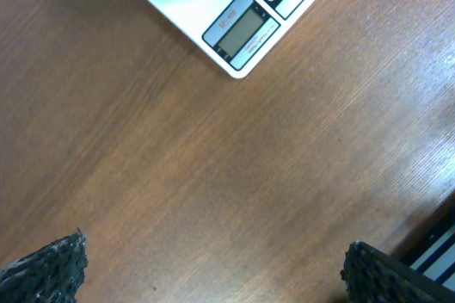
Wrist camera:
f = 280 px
Is the scale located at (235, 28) inside 14 cm of the manipulator's finger tips? Answer yes or no. no
